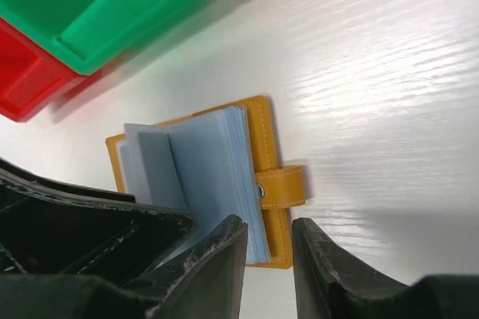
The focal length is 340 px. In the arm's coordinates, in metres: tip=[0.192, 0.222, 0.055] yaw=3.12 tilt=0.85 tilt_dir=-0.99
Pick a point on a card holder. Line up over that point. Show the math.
Card holder: pixel (279, 180)
Going straight down, the gripper lands at: (318, 201)
Gap right in the picture ≈ -0.018 m
Gap up in the picture ≈ 0.013 m
Picture right, in the arm's axes = (cos(yaw), sin(yaw)) = (cos(3.12), sin(3.12)) = (-1.000, 0.022)
Picture up, in the arm's axes = (-sin(yaw), cos(yaw)) = (-0.022, -1.000)
Move = gap right × picture right + gap up × picture up = -0.018 × (-1.000, 0.022) + 0.013 × (-0.022, -1.000) = (0.018, -0.013) m
Goal = tip + move = (0.192, 0.222) + (0.018, -0.013) = (0.210, 0.209) m
Length of the move = √(0.018² + (-0.013)²) = 0.022 m
Already lined up (within 0.02 m)? 0.022 ≥ 0.02, so no
